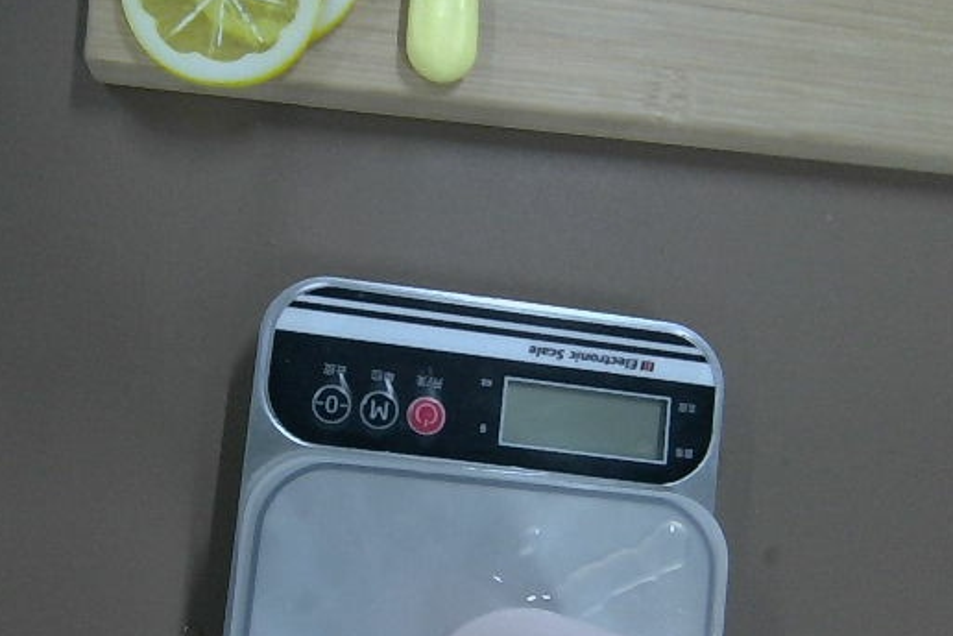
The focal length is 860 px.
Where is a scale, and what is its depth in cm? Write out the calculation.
Pixel: (464, 457)
Edge pixels: (236, 560), (722, 617)
Apparent size = √((722 − 236)² + (617 − 560)²) = 489 px
Real size ≈ 14.3 cm
Distance = focal length × real size / apparent size = 860 × 14.3 / 489 = 25.1 cm
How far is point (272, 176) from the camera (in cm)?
28.0
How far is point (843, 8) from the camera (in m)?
0.292
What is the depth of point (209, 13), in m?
0.257
